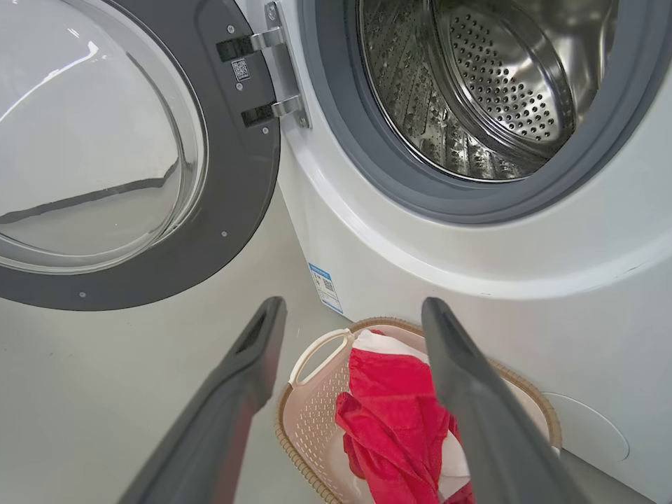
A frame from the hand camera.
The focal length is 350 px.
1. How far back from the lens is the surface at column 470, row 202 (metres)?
0.337 metres
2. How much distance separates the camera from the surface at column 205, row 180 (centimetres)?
44.0 centimetres
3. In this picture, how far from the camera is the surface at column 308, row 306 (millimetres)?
761 millimetres
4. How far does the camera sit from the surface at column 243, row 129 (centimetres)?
42.7 centimetres
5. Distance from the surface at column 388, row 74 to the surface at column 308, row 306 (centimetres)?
48.6 centimetres
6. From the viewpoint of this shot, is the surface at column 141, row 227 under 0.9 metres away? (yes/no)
yes
